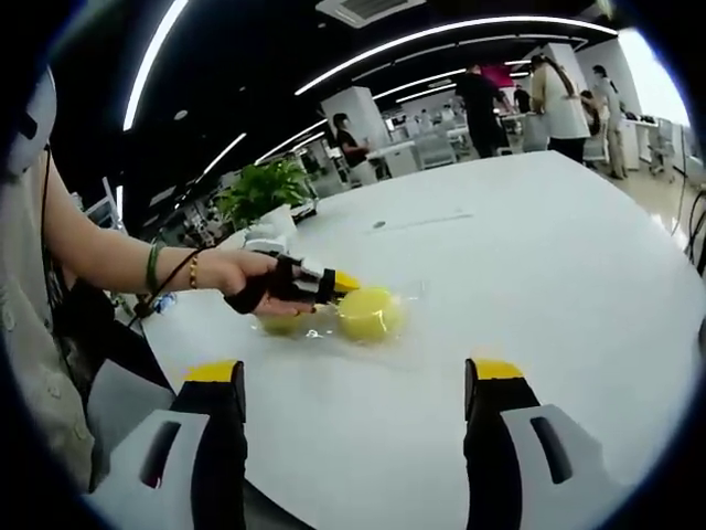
**Question:** Work out how far the round yellow silicone block at x=368, y=311 is from the camera's viewpoint.
1) 0.19 m
2) 0.27 m
3) 0.39 m
4) 0.13 m
**Answer:** 2) 0.27 m

**Question:** The round yellow silicone block at x=368, y=311: how wide?
1) 0.13 m
2) 0.08 m
**Answer:** 2) 0.08 m

